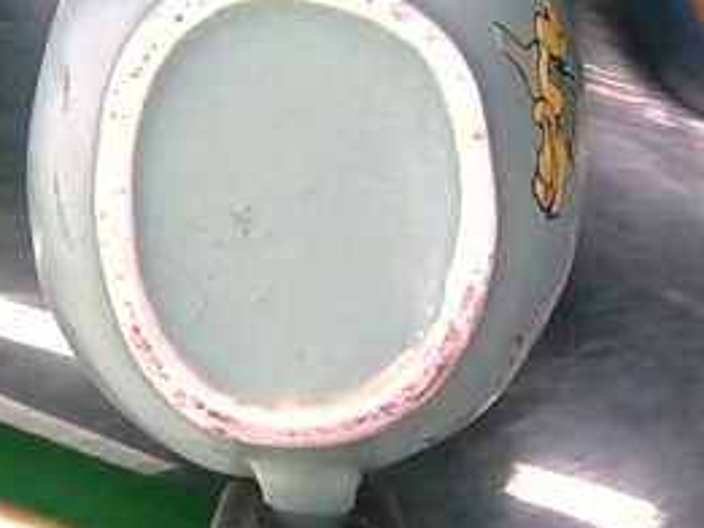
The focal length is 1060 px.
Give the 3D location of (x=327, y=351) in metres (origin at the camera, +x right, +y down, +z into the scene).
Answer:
(-0.002, 0.009, 0.105)

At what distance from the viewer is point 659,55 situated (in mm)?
186

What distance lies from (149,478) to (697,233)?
117 millimetres

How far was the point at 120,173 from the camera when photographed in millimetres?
105

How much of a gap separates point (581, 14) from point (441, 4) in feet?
0.298

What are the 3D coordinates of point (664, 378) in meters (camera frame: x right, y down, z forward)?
(0.059, 0.022, 0.198)

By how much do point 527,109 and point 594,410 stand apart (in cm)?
10.4

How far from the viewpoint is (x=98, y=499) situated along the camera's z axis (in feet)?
0.673

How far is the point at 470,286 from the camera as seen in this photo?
0.345 ft

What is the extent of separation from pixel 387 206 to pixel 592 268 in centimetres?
10.0

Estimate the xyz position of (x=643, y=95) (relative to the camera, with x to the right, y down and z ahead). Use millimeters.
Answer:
(51, -29, 190)

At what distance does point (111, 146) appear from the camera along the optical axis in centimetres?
10.5

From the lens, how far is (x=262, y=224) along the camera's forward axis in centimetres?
10.5

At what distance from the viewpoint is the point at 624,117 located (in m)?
0.191

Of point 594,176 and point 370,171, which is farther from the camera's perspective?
point 594,176

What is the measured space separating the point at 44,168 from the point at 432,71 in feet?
0.146

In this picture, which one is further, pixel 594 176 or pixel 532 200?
pixel 594 176

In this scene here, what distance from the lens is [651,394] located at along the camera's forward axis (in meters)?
0.199

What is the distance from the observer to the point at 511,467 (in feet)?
0.672
